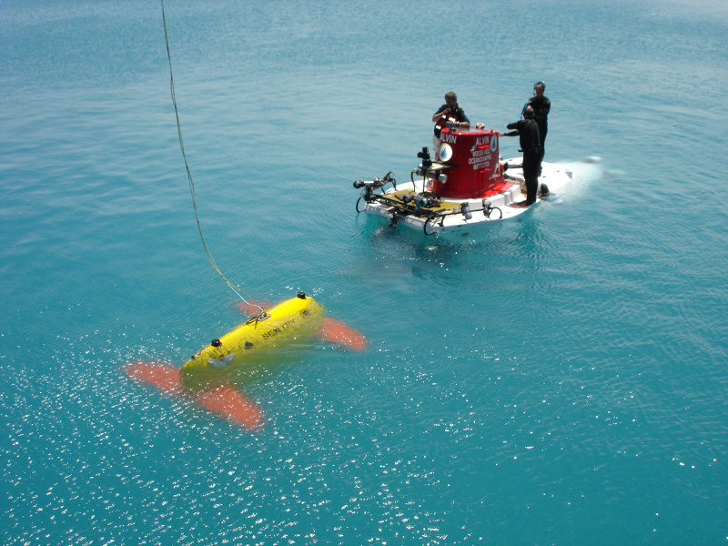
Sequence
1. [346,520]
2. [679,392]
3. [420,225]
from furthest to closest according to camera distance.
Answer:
[420,225]
[679,392]
[346,520]

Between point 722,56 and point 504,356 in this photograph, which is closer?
point 504,356

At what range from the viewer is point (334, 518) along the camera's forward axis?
7234mm

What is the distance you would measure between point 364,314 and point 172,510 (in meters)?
5.24

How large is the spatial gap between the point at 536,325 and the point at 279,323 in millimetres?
5000

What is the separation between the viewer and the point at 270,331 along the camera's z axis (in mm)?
10281

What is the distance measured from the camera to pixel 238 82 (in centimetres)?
3058

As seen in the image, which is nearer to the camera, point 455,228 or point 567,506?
point 567,506

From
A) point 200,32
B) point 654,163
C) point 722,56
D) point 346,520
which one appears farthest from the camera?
point 200,32

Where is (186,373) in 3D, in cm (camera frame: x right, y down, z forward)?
(-312, 176, 966)

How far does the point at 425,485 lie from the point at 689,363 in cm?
548

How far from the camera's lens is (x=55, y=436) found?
8.72m

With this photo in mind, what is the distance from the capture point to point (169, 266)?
13.5m

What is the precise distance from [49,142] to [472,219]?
59.5 feet

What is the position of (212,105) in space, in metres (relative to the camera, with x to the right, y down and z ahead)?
(-7.30, -8.09, 26.56)

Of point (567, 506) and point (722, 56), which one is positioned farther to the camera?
point (722, 56)

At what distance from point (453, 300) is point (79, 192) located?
522 inches

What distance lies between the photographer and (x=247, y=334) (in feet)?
33.2

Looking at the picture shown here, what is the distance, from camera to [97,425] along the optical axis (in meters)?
8.88

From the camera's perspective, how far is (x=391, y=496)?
748 centimetres

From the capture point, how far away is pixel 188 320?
11367 millimetres

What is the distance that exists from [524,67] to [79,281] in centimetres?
2629

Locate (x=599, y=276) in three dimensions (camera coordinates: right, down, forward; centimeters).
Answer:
(532, 7, 1245)
